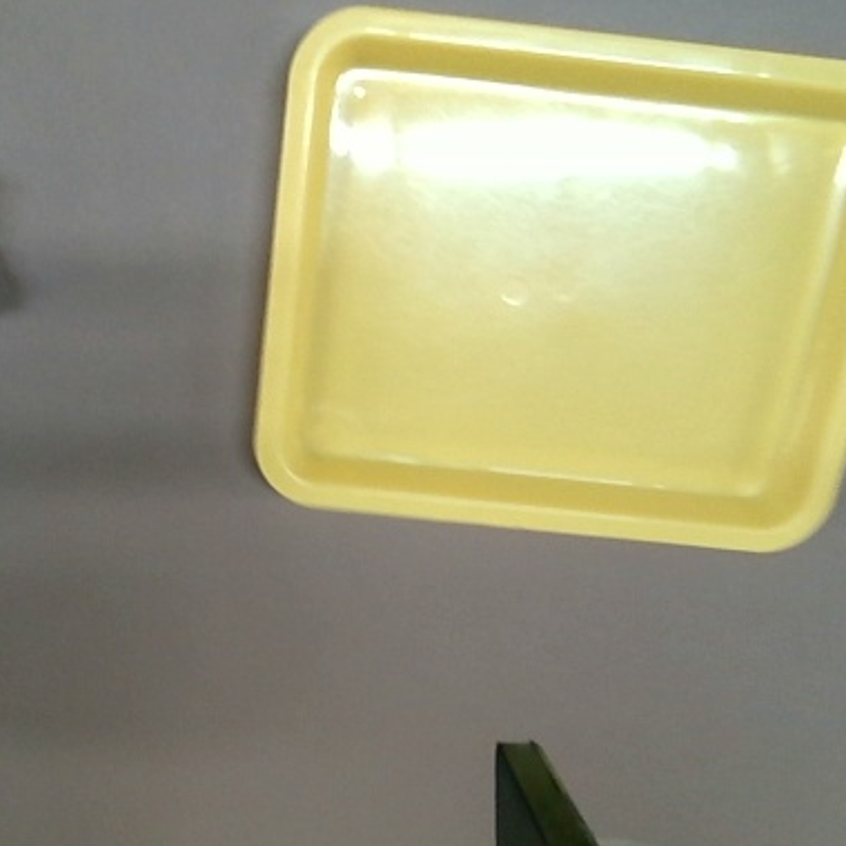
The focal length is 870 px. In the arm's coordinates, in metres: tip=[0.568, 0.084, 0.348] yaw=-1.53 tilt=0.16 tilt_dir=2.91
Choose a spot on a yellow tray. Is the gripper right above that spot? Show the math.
Yellow tray: pixel (584, 522)
Where the gripper would land: (298, 394)
Error right in the picture ≈ 0.165 m
Error up in the picture ≈ -0.075 m
Picture right, in the arm's axes = (cos(yaw), sin(yaw)) = (cos(-1.53), sin(-1.53)) = (0.041, -0.999)
Picture up, in the arm's axes = (-sin(yaw), cos(yaw)) = (0.999, 0.041)
Move = error right × picture right + error up × picture up = 0.165 × (0.041, -0.999) + (-0.075) × (0.999, 0.041) = (-0.068, -0.168) m
Goal = tip + move = (0.568, 0.084) + (-0.068, -0.168) = (0.500, -0.084) m
Length of the move = √((-0.068)² + (-0.168)²) = 0.181 m
Lined up (within 0.02 m)? 0.181 ≥ 0.02, so no
